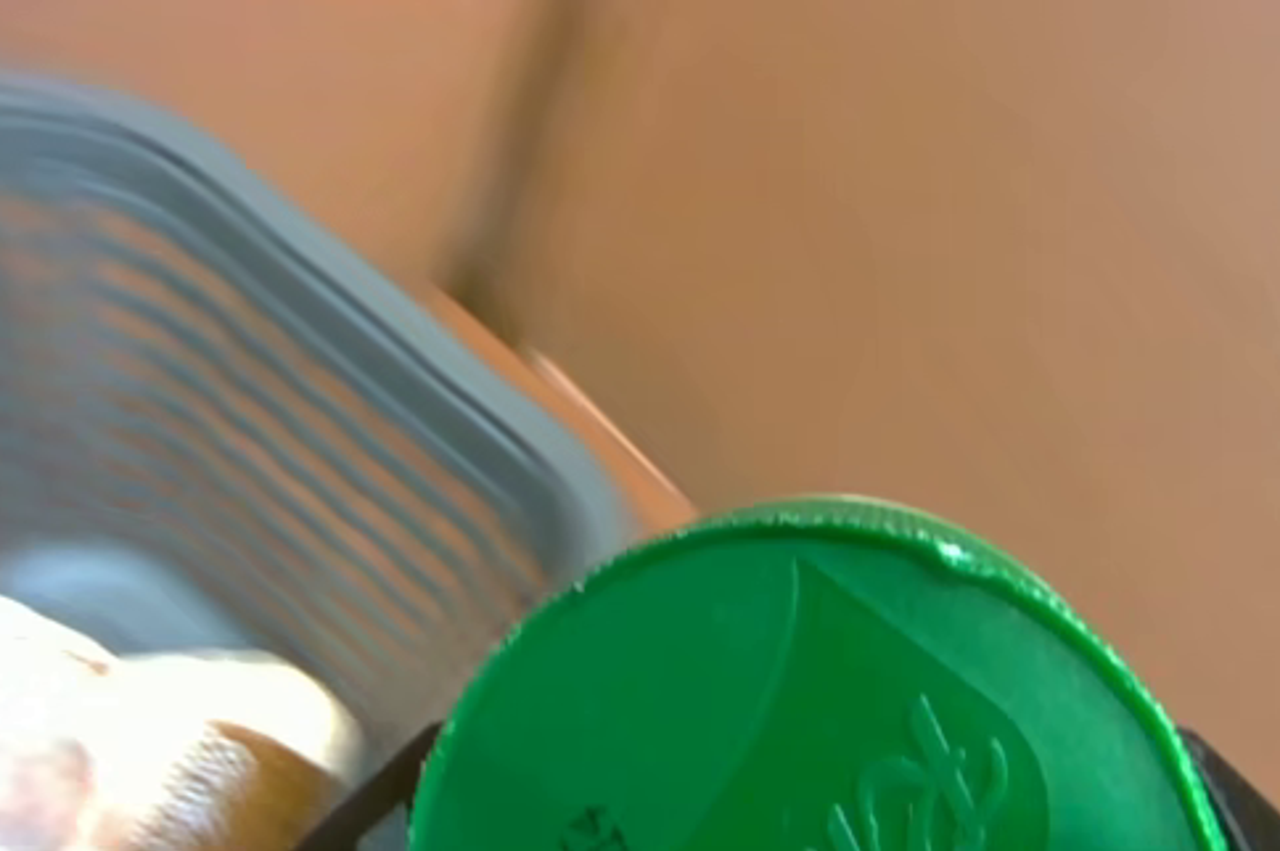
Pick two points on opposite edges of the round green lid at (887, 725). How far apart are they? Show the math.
Physical size ≈ 5.8 cm
Edges: (448, 725), (1170, 725)
Apparent size = 1170 - 448 = 722 px
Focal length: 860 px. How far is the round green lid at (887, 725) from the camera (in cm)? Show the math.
Depth = focal length · physical size / apparent size = 860 · 5.8 / 722 = 6.9 cm
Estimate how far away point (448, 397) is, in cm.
35.0
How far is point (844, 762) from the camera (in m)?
0.068
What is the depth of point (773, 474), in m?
0.705
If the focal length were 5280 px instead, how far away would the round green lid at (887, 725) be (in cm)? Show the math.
Depth = focal length · physical size / apparent size = 5280 · 5.8 / 722 = 42.4 cm
